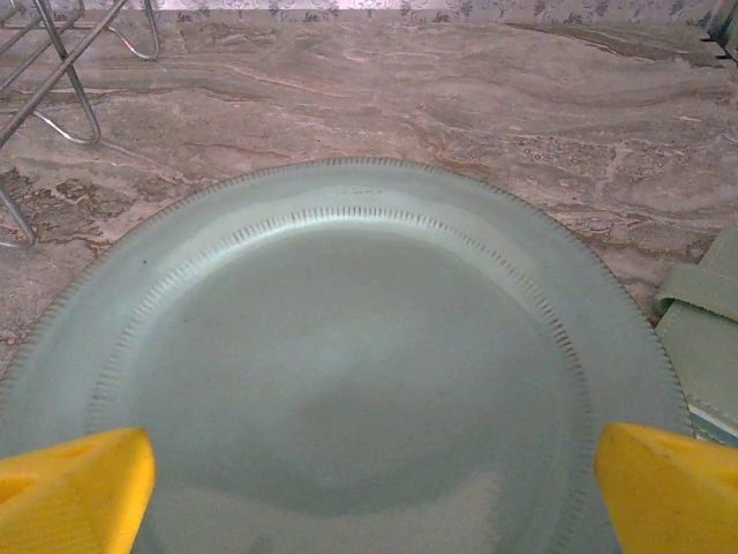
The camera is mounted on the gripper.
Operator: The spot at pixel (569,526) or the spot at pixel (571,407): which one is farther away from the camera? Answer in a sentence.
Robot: The spot at pixel (571,407) is further.
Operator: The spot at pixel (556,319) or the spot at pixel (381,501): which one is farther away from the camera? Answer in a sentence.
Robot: The spot at pixel (556,319) is further.
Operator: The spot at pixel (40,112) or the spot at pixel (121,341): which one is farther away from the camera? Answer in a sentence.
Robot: The spot at pixel (40,112) is further.
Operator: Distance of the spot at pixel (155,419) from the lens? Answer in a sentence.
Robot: That's 160 mm.
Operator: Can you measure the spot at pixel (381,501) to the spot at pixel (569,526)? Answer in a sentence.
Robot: The distance is about 56 mm.
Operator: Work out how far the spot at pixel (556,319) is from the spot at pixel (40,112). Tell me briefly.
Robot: Close to 331 mm.
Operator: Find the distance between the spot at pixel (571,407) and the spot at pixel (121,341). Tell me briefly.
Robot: Best guess: 168 mm.
